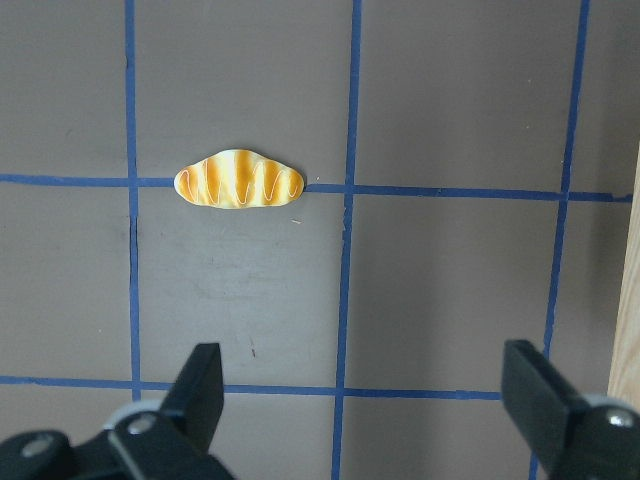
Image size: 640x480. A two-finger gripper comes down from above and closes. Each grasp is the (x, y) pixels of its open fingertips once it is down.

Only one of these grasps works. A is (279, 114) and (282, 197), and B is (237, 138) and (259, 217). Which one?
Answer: B

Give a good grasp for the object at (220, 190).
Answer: [[240, 141], [242, 216]]

